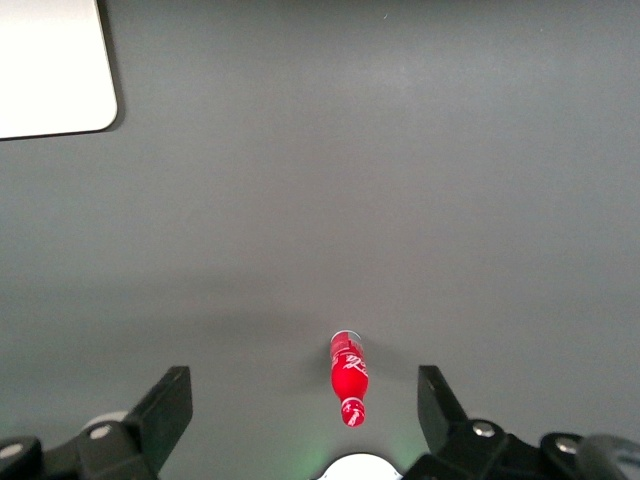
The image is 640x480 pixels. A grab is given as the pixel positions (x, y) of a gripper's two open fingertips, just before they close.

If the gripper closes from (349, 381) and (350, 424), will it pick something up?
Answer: Yes

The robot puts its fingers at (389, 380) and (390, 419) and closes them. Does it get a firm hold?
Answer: No

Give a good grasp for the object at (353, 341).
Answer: [[333, 408], [371, 401]]

